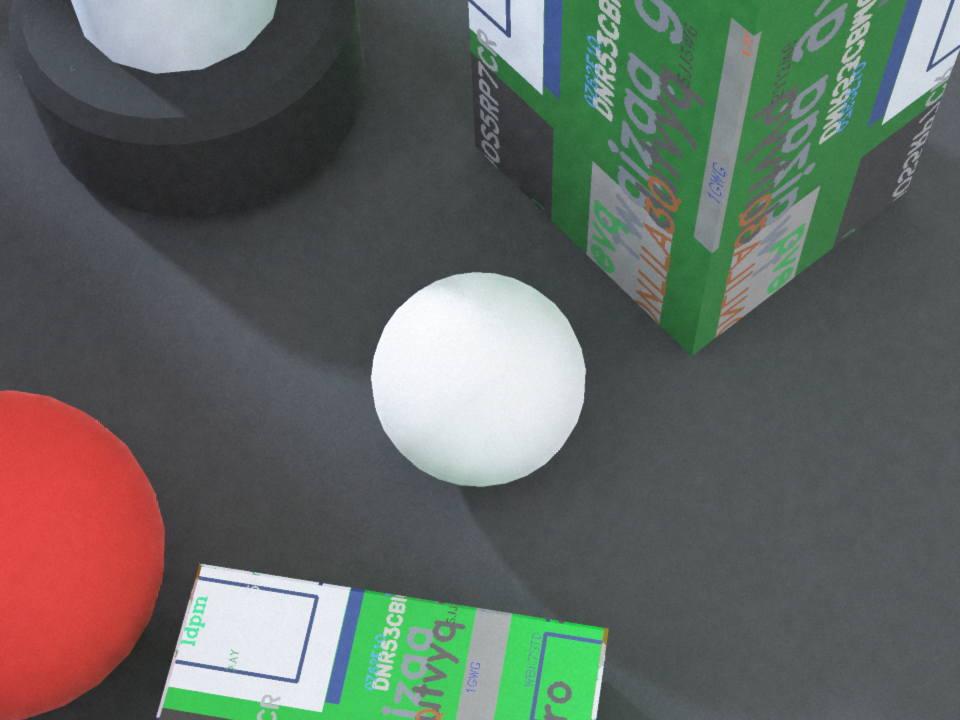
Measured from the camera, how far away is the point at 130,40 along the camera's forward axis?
0.322 m

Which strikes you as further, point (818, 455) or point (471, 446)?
point (818, 455)

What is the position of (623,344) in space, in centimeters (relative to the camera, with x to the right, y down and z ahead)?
(3.1, -0.3, 33.4)

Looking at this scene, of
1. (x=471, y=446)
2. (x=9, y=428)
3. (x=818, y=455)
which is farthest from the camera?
(x=818, y=455)

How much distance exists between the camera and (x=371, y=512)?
12.46 inches

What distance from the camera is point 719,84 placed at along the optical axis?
25.8 centimetres

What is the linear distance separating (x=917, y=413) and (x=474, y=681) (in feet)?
0.388

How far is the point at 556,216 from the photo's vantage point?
34.6 cm

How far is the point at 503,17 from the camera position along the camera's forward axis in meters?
0.309

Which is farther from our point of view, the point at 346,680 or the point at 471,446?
the point at 471,446

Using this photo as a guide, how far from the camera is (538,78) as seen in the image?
0.312 meters

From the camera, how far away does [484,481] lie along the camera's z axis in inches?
11.75

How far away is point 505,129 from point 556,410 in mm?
78

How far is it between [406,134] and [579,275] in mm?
57

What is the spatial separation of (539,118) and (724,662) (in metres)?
0.118

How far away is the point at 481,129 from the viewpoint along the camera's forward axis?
13.84 inches

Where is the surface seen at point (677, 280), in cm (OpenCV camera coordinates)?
(4.1, -1.6, 31.5)

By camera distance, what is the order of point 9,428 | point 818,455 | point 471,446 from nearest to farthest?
1. point 9,428
2. point 471,446
3. point 818,455

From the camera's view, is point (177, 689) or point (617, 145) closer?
point (177, 689)

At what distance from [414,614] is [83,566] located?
5.9 cm

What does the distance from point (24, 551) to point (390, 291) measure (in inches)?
4.44

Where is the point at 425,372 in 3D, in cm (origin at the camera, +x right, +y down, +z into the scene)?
(-1.0, 0.2, 28.8)

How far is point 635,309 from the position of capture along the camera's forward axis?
13.33 inches
